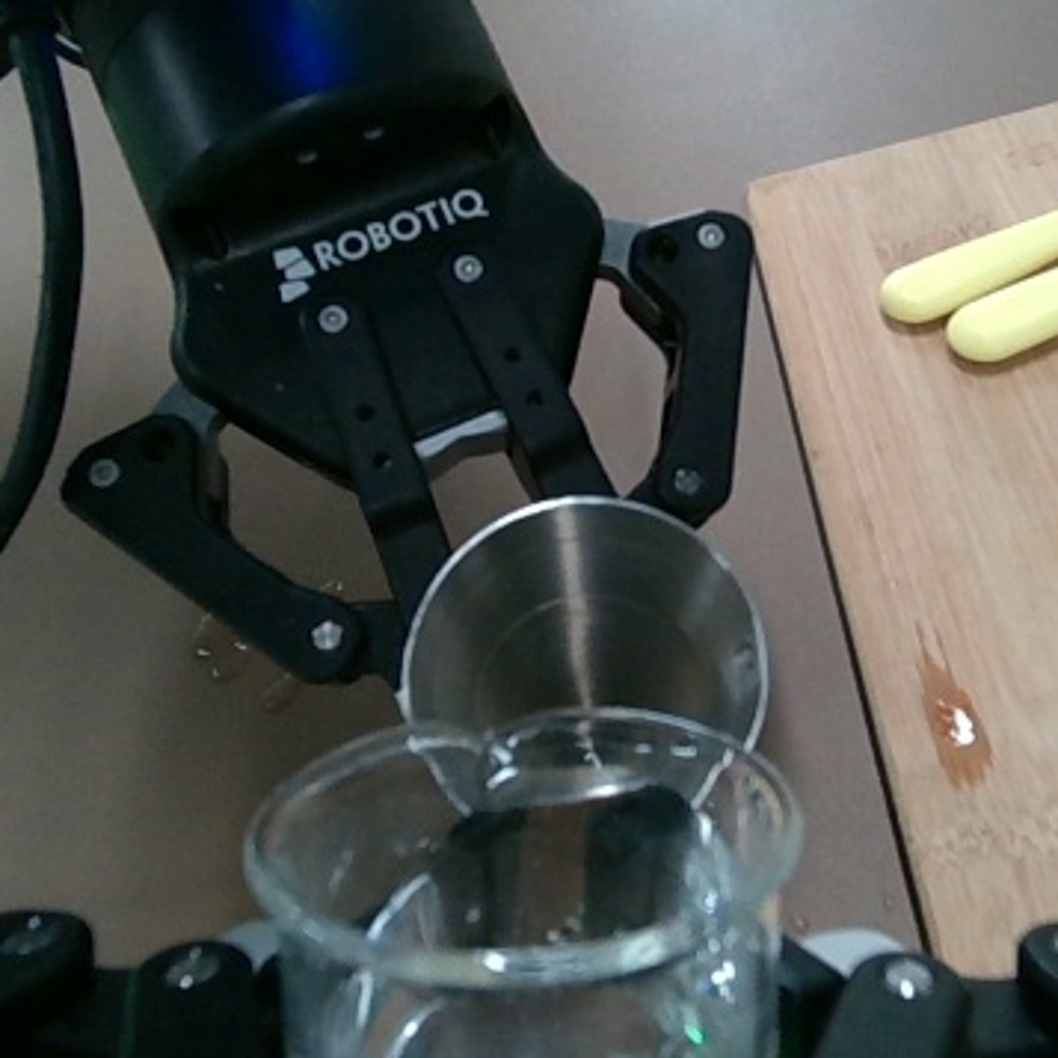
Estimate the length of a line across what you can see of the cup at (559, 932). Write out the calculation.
Real span ≈ 5.0 cm
Edge pixels: (280, 932), (777, 932)
Span in the image = 777 - 280 = 497 px
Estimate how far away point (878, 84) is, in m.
0.444
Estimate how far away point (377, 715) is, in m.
0.314
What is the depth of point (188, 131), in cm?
18.9
